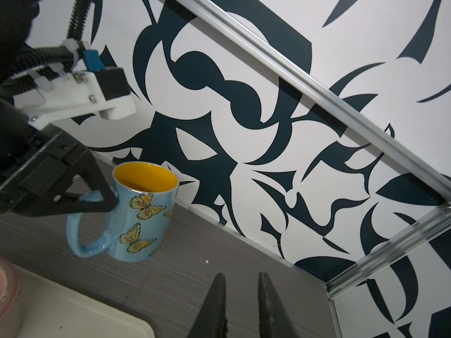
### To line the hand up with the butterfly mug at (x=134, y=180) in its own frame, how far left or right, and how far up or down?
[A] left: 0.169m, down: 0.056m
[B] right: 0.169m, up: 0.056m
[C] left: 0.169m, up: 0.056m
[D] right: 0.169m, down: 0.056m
[A]

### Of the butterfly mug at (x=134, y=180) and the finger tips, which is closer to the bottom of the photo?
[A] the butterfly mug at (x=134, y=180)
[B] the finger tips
[B]

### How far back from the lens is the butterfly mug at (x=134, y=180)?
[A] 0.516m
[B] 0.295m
[B]

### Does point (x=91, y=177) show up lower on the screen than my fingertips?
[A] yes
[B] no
[B]

